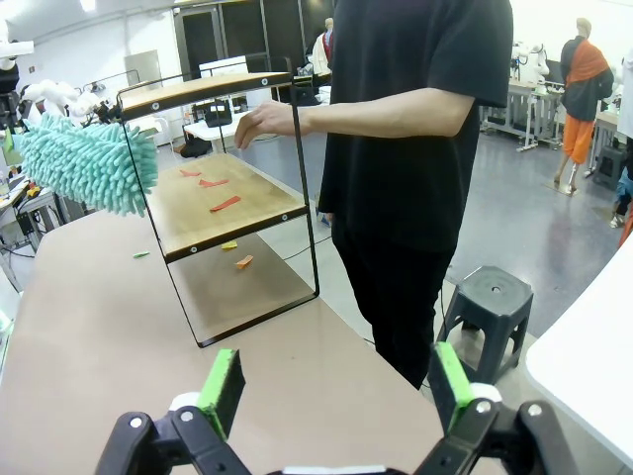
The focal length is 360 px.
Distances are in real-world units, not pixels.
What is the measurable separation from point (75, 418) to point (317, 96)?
2.475 meters

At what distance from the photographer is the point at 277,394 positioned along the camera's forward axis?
1.366ft

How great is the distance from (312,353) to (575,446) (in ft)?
3.738

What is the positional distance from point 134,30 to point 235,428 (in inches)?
249.81

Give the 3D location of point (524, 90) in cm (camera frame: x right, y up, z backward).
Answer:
(230.8, 174.5, -323.6)

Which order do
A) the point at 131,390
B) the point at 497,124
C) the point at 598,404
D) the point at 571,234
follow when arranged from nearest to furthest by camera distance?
the point at 598,404 < the point at 131,390 < the point at 571,234 < the point at 497,124

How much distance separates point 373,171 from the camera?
606mm

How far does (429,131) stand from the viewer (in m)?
0.474

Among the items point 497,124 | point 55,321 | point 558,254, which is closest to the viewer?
point 55,321

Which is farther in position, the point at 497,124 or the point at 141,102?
the point at 497,124

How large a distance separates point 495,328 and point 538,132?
3714 millimetres

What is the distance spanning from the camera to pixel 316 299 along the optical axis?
57.1 cm

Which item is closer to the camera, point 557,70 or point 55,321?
point 55,321

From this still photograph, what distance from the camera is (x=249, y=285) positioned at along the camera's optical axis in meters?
0.621

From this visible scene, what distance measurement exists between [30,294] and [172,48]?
5954 mm

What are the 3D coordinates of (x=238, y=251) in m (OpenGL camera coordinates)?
(-0.162, -0.010, -0.722)

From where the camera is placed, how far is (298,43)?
264.75 inches

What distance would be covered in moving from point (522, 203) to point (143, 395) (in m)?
2.762

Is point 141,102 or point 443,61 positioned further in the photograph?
point 443,61

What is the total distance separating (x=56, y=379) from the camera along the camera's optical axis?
1.440ft

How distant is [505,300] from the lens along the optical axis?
3.583ft

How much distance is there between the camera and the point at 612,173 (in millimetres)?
2312

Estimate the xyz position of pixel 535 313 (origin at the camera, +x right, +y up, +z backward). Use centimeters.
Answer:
(106.0, -32.1, -149.1)
